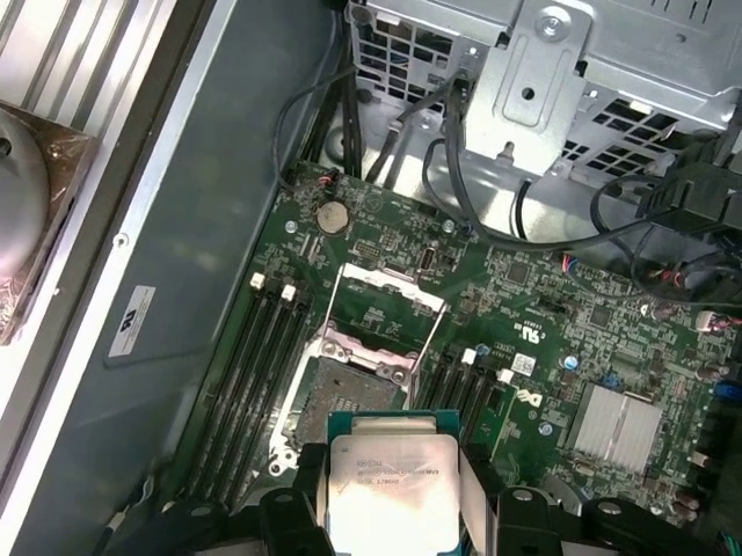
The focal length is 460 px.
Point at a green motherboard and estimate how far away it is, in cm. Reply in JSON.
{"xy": [524, 344], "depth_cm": 28.9}
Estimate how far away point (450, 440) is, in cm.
15.5
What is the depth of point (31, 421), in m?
0.143
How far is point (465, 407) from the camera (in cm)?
28.3
